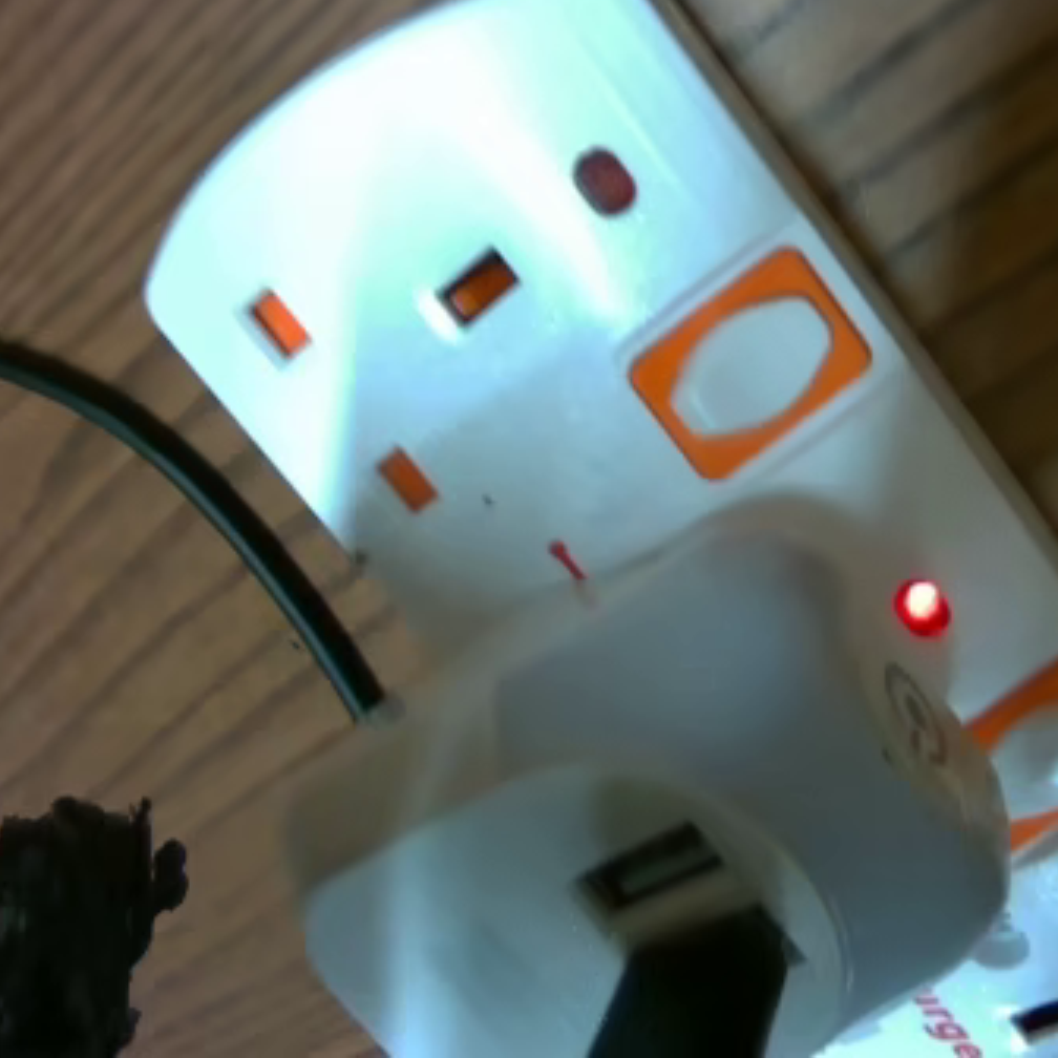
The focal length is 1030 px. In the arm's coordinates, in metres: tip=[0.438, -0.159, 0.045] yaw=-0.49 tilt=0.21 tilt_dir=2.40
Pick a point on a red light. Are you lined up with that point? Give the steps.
Red light: at (921, 599)
Where the gripper would land: (647, 861)
Error right in the image ≈ 0.024 m
Error up in the image ≈ 0.016 m
Image right, in the arm's axes = (cos(yaw), sin(yaw)) = (cos(-0.49), sin(-0.49)) = (0.882, -0.471)
Image up, in the arm's axes = (-sin(yaw), cos(yaw)) = (0.471, 0.882)
Move = error right × image right + error up × image up = 0.024 × (0.882, -0.471) + 0.016 × (0.471, 0.882) = (0.029, 0.003) m
Target = tip + move = (0.438, -0.159) + (0.029, 0.003) = (0.467, -0.156) m
Length of the move = √(0.029² + 0.003²) = 0.029 m
Lined up (within 0.02 m)? 0.029 ≥ 0.02, so no
